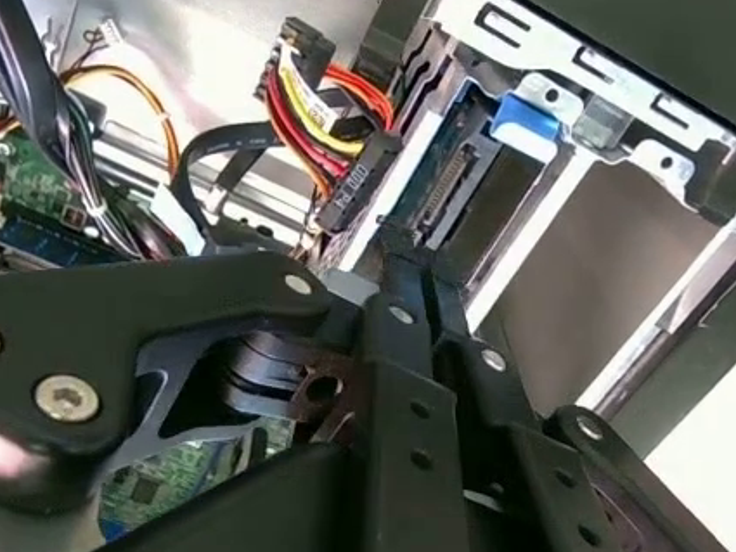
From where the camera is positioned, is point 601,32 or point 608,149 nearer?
point 601,32

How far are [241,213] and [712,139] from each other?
22.9cm

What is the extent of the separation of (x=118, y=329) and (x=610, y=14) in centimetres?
12.1

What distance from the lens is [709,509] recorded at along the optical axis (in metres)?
0.450

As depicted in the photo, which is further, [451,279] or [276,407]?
[451,279]

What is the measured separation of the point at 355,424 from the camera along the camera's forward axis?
90 millimetres

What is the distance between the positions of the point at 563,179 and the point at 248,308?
0.112m

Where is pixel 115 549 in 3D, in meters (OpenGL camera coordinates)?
(-0.023, -0.025, -0.061)

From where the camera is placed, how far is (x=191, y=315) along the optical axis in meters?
0.093

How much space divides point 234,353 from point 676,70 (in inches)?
4.49

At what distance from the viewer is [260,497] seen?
0.073m

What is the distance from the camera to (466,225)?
0.192 m

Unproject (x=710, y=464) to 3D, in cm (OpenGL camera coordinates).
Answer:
(21.8, -12.0, -43.3)

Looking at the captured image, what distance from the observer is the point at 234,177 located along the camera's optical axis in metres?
0.279

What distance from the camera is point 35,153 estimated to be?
319 mm

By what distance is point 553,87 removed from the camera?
168mm

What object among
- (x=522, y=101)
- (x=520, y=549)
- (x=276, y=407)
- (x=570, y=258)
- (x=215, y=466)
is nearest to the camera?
(x=520, y=549)

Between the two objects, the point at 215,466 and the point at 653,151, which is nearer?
the point at 653,151

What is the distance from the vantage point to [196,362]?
0.324 feet

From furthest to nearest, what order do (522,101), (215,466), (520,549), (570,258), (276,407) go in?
(215,466) → (570,258) → (522,101) → (276,407) → (520,549)

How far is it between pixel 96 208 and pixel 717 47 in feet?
0.686

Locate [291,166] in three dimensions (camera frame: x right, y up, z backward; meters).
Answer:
(-0.037, 0.053, -0.340)

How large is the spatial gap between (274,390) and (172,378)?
2.1cm
